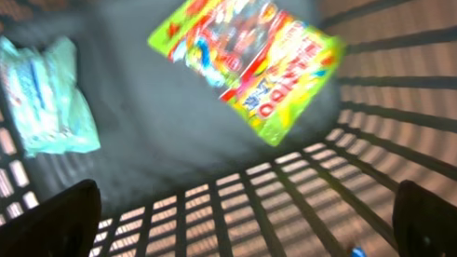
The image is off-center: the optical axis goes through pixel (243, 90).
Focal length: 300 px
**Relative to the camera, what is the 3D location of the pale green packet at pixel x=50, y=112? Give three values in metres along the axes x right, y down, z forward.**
(-0.187, 0.021, 0.292)

